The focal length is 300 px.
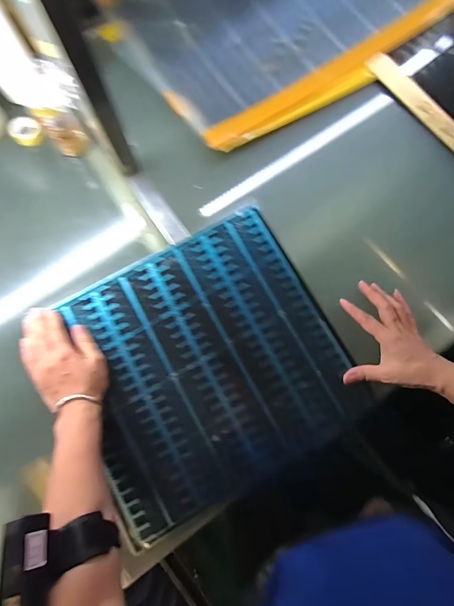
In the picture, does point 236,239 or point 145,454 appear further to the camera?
point 236,239

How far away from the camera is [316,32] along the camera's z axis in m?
0.54

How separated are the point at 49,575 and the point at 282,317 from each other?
1.204 ft

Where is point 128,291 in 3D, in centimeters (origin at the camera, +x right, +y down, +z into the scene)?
(-14.6, -1.6, 44.4)

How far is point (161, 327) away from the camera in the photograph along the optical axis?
0.44m

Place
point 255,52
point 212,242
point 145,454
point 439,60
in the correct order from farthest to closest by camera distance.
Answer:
point 439,60
point 255,52
point 212,242
point 145,454

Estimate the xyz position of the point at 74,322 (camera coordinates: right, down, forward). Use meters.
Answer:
(-0.222, 0.029, 0.436)

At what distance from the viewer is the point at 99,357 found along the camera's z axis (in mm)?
414

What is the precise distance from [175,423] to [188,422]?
17 millimetres

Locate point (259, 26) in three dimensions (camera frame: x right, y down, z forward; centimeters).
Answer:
(5.9, -49.6, 54.0)

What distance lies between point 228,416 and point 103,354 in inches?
7.74

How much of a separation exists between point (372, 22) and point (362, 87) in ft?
0.39

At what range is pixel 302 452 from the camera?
423 millimetres

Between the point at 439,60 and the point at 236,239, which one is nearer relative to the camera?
the point at 236,239

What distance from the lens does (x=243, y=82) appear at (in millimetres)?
516

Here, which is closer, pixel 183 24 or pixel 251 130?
pixel 251 130

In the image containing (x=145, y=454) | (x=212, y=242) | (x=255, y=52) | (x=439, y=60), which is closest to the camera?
(x=145, y=454)

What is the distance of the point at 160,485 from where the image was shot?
402 millimetres

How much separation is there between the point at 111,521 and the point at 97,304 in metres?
0.27

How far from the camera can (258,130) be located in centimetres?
49.8

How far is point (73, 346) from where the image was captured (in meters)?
0.41

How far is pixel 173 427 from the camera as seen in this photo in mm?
417

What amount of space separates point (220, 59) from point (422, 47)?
2.075 feet
